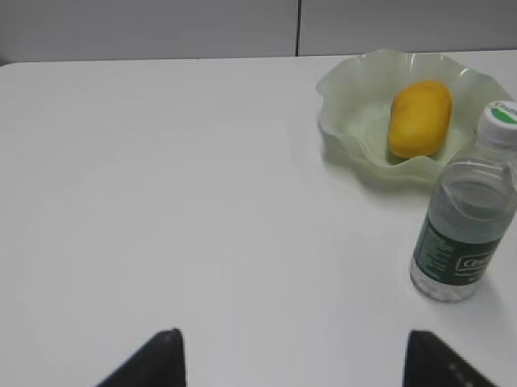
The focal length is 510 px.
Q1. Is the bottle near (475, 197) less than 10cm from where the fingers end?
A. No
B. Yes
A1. A. No

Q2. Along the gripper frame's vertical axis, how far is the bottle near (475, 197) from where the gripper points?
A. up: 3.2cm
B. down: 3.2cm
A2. B. down: 3.2cm

